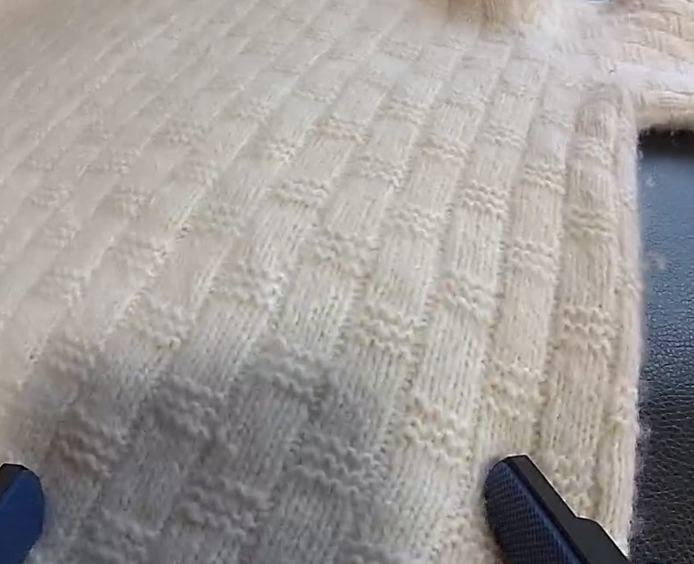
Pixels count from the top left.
**Question:** What is the distance between the camera and pixel (235, 533), in inches?
**Answer:** It's 4.0 in away.

**Question:** What's the camera's distance to pixel (94, 526), in inches?
**Answer:** That's 4.0 in.

**Question:** Check whether pixel (23, 560) lies at a greater depth than pixel (599, 324).
**Answer:** No

